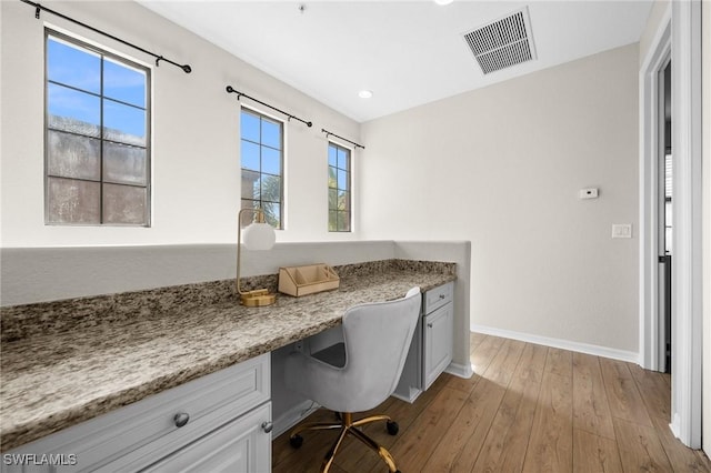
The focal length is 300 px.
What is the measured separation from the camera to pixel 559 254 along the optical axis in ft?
9.15

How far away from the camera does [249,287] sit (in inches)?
57.9

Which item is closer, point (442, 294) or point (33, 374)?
point (33, 374)

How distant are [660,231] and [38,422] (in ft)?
11.1

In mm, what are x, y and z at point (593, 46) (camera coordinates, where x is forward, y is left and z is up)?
(2557, -2050, 1639)

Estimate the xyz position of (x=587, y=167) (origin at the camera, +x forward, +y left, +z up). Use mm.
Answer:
(2658, -2072, 621)

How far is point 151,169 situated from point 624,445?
11.4 ft

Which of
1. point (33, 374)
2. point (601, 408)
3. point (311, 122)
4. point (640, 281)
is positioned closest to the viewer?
point (33, 374)

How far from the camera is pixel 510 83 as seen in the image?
309cm

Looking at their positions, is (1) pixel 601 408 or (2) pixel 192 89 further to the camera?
(2) pixel 192 89

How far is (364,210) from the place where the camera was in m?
4.41

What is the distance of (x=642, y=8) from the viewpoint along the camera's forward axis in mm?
2143

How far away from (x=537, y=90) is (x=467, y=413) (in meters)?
2.98

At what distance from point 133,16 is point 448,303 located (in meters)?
3.17

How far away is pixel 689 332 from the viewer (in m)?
1.41

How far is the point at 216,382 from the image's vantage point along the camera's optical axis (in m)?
0.79

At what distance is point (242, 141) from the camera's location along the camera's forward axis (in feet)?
10.2

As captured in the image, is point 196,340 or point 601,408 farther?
point 601,408

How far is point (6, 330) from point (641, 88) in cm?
388

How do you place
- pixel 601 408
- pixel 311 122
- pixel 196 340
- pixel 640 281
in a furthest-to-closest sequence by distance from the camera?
pixel 311 122 → pixel 640 281 → pixel 601 408 → pixel 196 340

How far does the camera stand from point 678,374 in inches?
59.9

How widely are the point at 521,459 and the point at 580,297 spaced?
186 centimetres

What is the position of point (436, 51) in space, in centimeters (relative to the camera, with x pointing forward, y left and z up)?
(274, -74, 170)
